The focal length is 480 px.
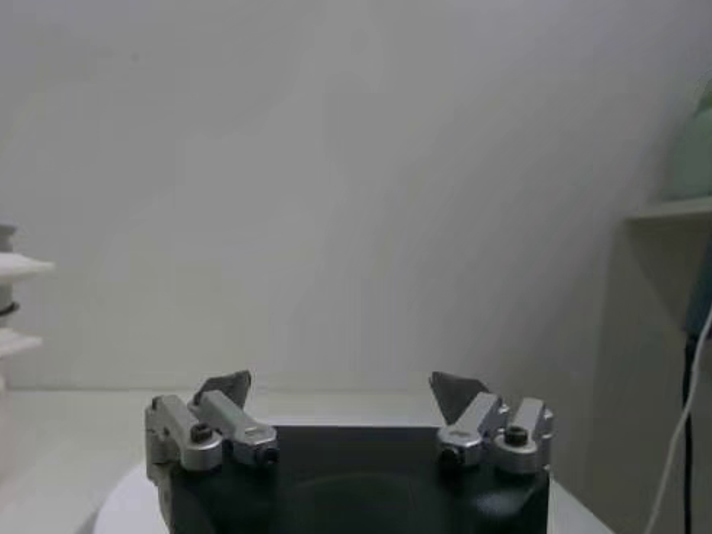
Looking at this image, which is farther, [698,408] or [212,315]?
[698,408]

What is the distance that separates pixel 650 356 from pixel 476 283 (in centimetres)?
31.8

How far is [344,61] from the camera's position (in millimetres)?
667

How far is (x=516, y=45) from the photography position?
708 millimetres

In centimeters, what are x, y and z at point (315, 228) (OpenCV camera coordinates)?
(-5.9, -5.5, 67.8)

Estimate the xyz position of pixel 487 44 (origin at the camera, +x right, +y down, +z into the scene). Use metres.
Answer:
(0.189, -0.321, 0.700)

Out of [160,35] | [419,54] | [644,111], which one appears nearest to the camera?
[160,35]

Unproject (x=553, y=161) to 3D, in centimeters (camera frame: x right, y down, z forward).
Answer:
(29.4, -15.7, 73.3)

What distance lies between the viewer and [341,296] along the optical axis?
69.1cm

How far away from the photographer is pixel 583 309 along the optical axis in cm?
76.2

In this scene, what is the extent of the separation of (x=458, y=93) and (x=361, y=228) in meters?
0.240

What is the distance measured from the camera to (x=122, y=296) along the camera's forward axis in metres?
0.638

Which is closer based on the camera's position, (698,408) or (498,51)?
(498,51)

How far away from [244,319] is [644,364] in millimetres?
635

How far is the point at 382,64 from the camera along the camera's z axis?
67.6 cm

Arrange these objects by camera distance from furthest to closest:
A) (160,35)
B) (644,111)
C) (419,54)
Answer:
(644,111)
(419,54)
(160,35)

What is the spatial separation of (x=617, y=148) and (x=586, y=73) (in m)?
0.122

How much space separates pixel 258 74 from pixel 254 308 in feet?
1.069

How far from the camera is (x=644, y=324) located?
782 mm

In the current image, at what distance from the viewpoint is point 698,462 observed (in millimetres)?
789

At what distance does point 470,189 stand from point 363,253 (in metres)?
0.185

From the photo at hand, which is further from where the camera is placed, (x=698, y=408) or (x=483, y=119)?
(x=698, y=408)

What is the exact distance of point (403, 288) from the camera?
2.319 ft
